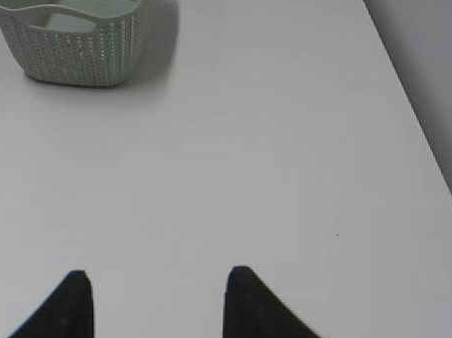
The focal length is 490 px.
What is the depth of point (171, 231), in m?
0.404
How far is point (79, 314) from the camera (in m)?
0.100
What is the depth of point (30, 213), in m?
0.412
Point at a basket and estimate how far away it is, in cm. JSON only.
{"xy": [76, 35], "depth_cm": 44.9}
